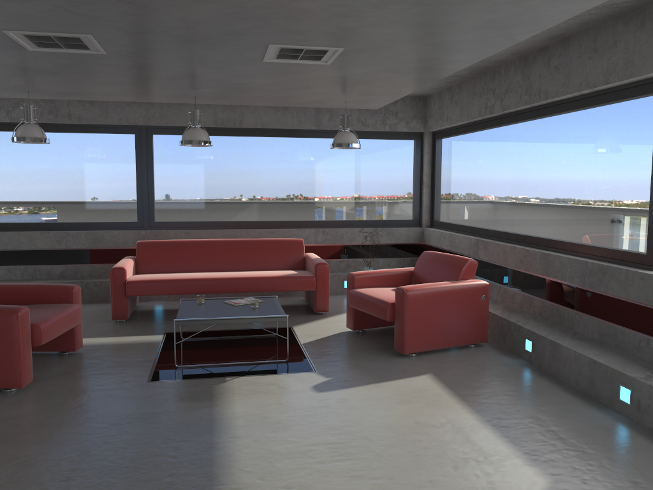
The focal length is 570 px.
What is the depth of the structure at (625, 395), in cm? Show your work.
Opposite edges: (620, 385), (629, 405)
Real size ≈ 15.1 cm
Size in pixels = √((629 - 620)² + (405 - 385)²) = 22 px
Depth = focal length · real size / size in pixels = 570 · 15.1 / 22 = 391.2 cm
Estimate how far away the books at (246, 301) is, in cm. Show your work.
Opposite edges: (225, 303), (261, 300)
Real size ≈ 37.3 cm
Size in pixels = √((261 - 225)² + (303 - 300)²) = 36 px
Depth = focal length · real size / size in pixels = 570 · 37.3 / 36 = 590.6 cm
